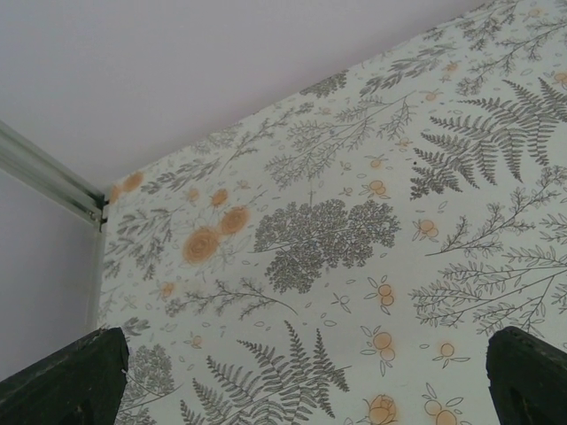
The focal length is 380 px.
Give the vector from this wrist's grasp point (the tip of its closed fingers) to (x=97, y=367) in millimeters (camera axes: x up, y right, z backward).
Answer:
(0, -46, 10)

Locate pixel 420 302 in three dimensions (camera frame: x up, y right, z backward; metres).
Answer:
(-0.064, 0.098, -0.269)

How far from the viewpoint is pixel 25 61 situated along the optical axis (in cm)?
37.7

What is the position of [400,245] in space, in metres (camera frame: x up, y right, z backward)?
(-0.026, 0.091, -0.297)

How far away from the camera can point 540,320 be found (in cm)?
23.3

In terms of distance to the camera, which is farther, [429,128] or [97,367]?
[429,128]

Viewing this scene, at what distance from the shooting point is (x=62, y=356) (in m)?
0.08

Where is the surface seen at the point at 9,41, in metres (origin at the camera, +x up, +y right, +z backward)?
(0.158, -0.253, -0.360)

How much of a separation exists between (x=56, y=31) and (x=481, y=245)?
0.41 meters

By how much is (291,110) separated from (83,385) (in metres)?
0.39

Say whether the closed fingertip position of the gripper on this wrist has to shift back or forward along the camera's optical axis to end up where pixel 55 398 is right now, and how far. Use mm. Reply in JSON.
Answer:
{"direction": "back", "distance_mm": 23}

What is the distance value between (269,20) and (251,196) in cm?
17.9

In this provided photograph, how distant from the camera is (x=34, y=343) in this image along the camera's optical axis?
375mm

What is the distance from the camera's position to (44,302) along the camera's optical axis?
1.321ft

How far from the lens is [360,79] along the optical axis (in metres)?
0.41

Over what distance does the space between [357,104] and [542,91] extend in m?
0.16

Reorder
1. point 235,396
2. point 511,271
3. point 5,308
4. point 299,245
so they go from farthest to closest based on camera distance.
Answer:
1. point 5,308
2. point 299,245
3. point 235,396
4. point 511,271

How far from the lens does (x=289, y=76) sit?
440mm

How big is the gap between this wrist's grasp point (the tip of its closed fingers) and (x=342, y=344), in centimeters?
19.5

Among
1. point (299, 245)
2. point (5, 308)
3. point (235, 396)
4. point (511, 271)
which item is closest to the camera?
point (511, 271)

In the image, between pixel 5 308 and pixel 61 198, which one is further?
pixel 61 198

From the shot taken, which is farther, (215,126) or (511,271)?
(215,126)

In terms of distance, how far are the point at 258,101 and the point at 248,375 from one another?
30.6 centimetres

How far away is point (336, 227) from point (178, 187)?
20.3 cm

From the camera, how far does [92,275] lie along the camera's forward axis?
0.47 m

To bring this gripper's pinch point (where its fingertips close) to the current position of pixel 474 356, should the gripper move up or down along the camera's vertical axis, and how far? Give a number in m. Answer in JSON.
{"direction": "down", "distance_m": 0.057}

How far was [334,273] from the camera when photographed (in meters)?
0.31
